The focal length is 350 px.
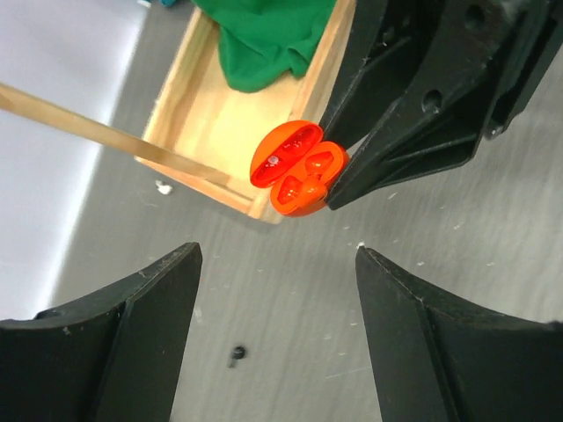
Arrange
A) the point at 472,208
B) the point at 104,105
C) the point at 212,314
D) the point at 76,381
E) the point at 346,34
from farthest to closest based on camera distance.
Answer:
the point at 104,105 > the point at 212,314 > the point at 346,34 > the point at 472,208 > the point at 76,381

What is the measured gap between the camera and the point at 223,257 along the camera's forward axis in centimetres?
46.0

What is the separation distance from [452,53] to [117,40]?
0.67 metres

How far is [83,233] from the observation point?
2.003ft

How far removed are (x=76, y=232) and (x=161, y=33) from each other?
0.38 m

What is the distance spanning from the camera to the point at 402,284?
0.324 feet

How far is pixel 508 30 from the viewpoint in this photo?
0.10 meters

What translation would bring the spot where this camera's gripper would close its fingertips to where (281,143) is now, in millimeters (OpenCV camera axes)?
(2, -51, 24)

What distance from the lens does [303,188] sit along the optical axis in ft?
0.60

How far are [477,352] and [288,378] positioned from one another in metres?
0.37

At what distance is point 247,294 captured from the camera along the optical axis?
1.421 ft

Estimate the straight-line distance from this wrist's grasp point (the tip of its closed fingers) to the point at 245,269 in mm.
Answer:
299

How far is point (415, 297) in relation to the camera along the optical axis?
0.289ft

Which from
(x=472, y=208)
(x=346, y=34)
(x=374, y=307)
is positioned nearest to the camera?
(x=374, y=307)

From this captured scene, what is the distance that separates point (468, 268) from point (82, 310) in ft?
1.10

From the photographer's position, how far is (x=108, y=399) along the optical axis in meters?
0.07

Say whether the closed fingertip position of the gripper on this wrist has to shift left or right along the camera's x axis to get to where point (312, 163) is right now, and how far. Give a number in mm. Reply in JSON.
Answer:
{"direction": "right", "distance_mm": 19}

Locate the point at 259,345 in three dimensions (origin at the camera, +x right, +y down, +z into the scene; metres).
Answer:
(-0.027, 0.160, 0.415)

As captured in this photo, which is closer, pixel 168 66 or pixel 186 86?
pixel 186 86

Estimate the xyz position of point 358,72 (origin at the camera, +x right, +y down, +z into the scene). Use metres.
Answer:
(0.036, -0.065, 0.159)

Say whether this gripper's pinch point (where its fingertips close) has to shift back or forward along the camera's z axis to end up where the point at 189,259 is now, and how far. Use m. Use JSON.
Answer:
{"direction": "back", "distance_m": 0.019}

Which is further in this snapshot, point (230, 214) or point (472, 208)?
point (230, 214)

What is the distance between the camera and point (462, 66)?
0.387ft

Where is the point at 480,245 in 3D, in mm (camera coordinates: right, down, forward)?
(188, 32, 324)

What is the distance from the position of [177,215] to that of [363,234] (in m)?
0.28

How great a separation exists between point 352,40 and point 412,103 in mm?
44

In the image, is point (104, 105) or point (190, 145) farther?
point (104, 105)
